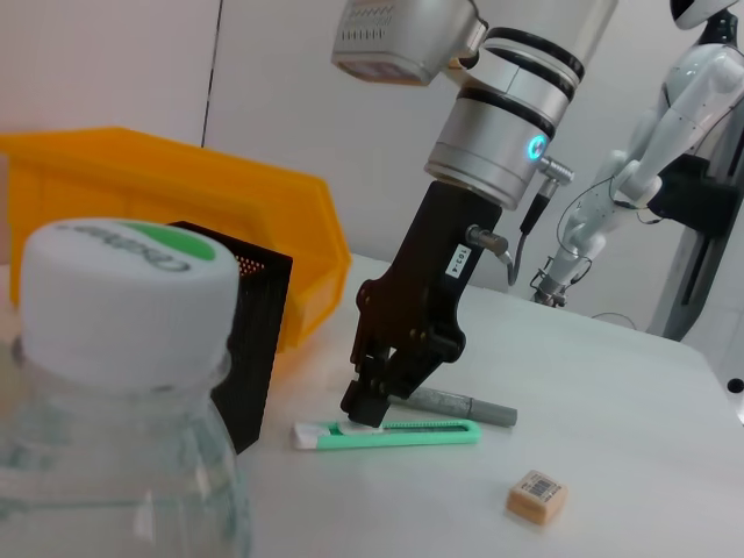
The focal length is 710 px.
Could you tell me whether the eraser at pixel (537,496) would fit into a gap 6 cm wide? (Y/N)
Y
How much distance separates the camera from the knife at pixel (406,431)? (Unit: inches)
Somewhere near 16.9 in.
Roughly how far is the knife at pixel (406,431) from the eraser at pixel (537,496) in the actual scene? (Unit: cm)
About 8.6 cm.
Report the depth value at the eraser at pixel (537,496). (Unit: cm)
It's roughly 37.9 cm from the lens.
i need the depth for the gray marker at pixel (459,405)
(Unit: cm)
47.4 cm.
